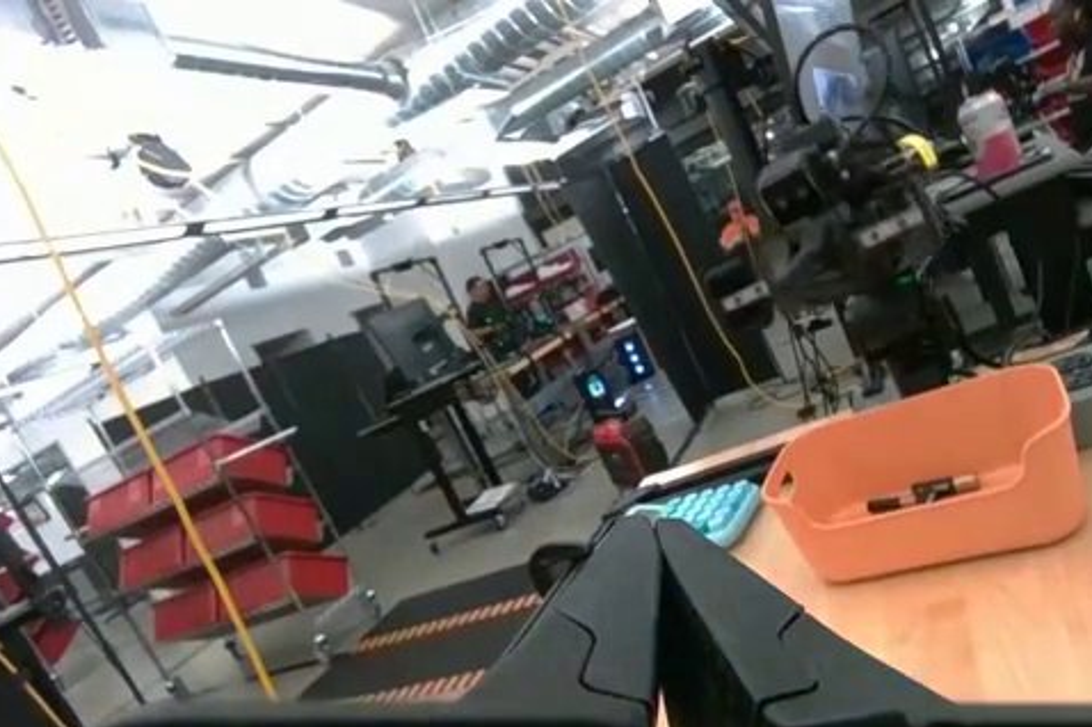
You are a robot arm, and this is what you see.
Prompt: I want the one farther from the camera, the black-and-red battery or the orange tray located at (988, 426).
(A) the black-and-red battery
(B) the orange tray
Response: A

